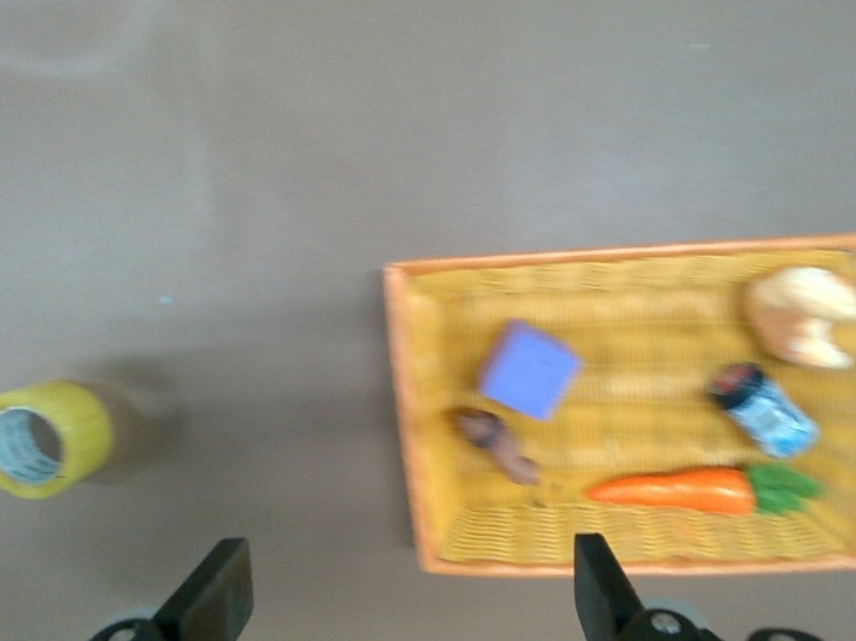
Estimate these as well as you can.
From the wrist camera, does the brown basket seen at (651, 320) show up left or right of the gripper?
right
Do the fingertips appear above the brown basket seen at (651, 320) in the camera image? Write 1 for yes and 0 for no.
0
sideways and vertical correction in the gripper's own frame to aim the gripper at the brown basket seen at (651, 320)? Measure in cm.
right by 19.9 centimeters, up by 4.1 centimeters
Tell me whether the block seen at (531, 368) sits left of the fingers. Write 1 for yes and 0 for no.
0
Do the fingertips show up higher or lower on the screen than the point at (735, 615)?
higher
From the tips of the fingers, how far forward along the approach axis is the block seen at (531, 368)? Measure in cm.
29.5 centimeters
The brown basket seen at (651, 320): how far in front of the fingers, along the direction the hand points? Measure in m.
0.347 meters
